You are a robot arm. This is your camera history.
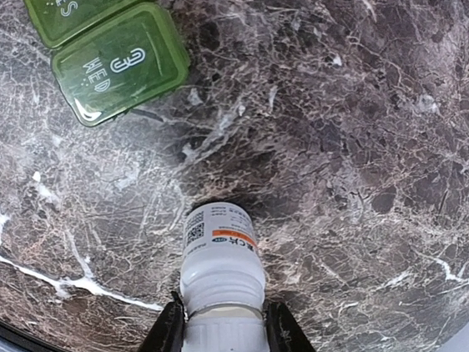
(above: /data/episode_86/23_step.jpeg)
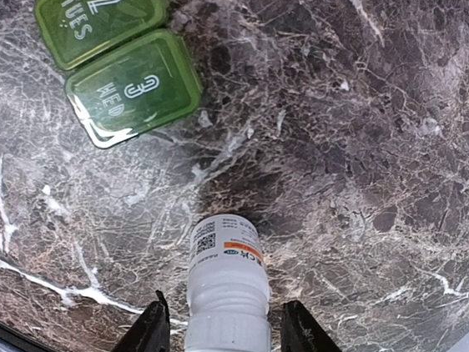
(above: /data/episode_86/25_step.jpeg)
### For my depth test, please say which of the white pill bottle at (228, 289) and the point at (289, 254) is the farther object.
the point at (289, 254)

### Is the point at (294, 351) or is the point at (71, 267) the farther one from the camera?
the point at (71, 267)

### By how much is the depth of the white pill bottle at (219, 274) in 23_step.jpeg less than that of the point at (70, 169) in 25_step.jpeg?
2.4 cm

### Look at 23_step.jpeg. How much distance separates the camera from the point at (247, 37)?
9.9 cm

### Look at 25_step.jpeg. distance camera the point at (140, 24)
7.4 cm

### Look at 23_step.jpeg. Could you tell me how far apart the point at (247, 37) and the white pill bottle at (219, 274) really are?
8.6 cm

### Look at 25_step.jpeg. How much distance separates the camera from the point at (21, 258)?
14.1 cm

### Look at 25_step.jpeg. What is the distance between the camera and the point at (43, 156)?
11.4 cm

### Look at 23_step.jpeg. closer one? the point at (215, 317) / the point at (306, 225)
the point at (215, 317)

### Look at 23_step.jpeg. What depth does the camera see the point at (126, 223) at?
13.2 cm

